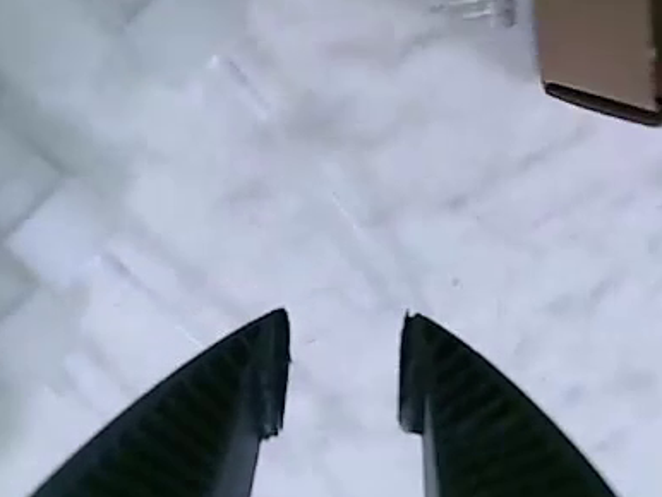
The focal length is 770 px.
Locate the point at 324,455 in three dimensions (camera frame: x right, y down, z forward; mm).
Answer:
(-2, 62, 230)

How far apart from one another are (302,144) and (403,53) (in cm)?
3.6

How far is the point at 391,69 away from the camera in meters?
0.206

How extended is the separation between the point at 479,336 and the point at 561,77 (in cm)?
7.8

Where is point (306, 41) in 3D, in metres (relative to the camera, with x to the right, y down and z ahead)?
(-0.006, -0.053, 0.200)

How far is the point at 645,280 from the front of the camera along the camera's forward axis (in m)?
0.236

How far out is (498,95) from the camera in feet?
0.698

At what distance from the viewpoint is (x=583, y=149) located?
0.221 metres

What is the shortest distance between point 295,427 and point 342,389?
0.058ft

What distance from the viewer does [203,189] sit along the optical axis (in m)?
0.206

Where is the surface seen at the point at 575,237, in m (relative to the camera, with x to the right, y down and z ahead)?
(0.073, -0.003, 0.228)

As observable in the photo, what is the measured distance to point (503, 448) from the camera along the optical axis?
0.103 m

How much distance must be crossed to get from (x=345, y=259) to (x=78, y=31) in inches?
3.54

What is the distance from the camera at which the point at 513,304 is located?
0.230 meters

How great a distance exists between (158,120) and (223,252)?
1.52 inches

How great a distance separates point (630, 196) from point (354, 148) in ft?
0.279

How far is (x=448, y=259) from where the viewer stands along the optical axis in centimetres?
22.3

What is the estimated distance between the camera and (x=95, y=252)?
20.6 centimetres
